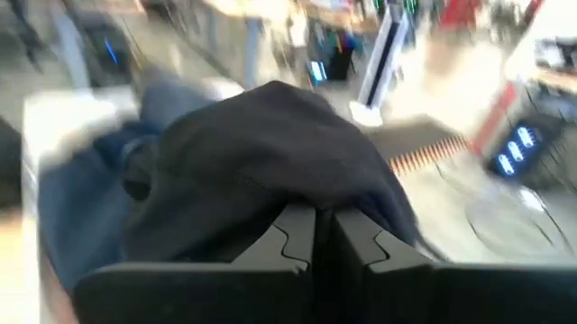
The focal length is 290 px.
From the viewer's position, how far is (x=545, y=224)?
202.7 centimetres

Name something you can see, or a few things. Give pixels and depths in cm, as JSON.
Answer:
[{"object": "black garment", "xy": [297, 184], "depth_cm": 10.2}]

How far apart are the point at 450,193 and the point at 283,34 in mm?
2658

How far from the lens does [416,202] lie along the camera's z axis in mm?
2018

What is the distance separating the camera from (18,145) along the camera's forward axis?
0.457 m

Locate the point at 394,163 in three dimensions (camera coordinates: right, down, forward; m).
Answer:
(0.884, 0.015, 2.421)

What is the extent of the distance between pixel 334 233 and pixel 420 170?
2543 mm

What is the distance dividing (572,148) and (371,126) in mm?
1619

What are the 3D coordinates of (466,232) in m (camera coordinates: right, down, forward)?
(1.138, 0.454, 1.844)

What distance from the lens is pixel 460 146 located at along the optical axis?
2.868m

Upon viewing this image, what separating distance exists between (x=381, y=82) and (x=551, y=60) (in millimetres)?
1471

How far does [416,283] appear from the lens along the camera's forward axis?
4.1 cm

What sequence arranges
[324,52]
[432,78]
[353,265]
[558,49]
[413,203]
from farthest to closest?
[432,78]
[324,52]
[558,49]
[413,203]
[353,265]

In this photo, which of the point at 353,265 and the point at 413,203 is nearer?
the point at 353,265

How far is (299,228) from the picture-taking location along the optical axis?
0.074m

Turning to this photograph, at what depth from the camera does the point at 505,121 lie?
2.621m

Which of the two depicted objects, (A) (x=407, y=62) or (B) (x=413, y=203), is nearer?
(B) (x=413, y=203)

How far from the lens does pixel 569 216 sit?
6.985ft
